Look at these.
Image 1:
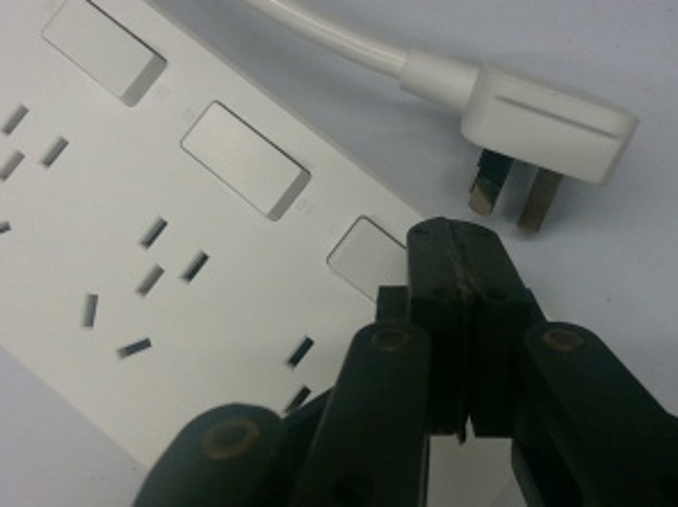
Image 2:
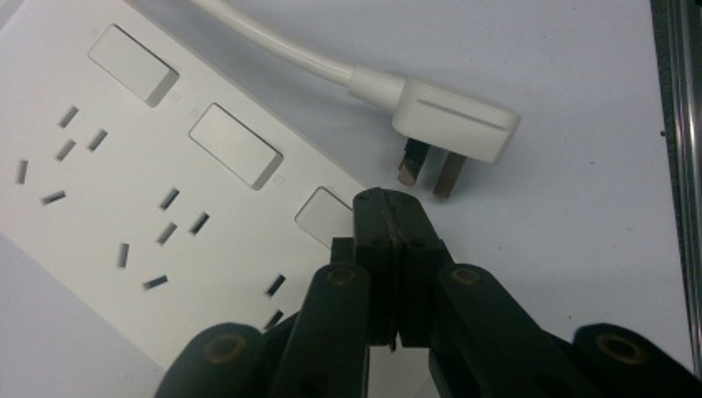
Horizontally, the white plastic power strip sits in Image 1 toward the left.
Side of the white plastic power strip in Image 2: left.
